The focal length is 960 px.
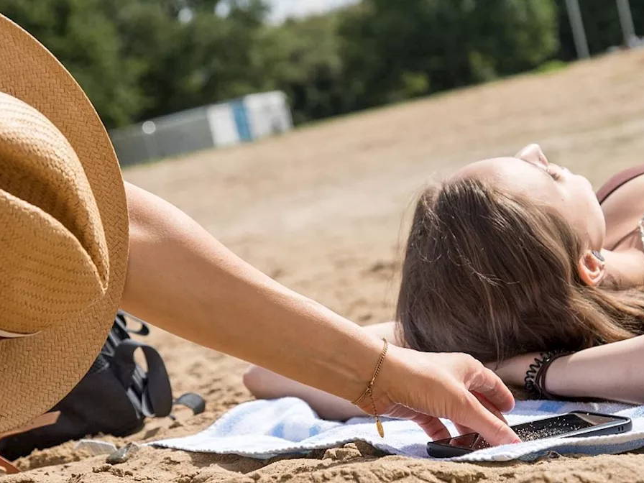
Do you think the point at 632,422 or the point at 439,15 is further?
the point at 439,15

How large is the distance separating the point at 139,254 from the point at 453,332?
1.18 meters

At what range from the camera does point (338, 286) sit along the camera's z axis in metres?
5.58

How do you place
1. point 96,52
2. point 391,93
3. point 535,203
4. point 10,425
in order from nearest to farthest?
point 10,425 < point 535,203 < point 96,52 < point 391,93

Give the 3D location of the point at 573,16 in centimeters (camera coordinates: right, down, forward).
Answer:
(1227, -1101, 4706)

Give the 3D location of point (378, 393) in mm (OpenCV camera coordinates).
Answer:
(123, 331, 2098)

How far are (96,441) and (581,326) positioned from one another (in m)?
1.49

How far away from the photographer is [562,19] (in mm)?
53280

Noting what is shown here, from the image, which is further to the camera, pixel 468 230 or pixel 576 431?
pixel 468 230

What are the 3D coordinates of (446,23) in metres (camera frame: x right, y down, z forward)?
(6.53, -11.42, 50.42)

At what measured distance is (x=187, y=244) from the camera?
6.62 feet

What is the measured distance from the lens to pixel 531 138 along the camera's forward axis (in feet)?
42.2

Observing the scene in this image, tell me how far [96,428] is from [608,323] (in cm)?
166

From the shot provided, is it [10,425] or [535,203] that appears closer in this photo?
[10,425]

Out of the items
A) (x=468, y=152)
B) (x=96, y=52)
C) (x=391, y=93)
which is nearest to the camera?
(x=468, y=152)

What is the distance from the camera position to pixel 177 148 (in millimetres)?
33239

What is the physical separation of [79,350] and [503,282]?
1.29m

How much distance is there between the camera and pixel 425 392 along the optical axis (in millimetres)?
2096

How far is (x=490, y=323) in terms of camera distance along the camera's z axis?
2.82 meters

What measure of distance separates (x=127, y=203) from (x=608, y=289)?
5.06ft

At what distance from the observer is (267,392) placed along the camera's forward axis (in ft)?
10.8

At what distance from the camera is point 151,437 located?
126 inches

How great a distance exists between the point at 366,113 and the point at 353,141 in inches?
342
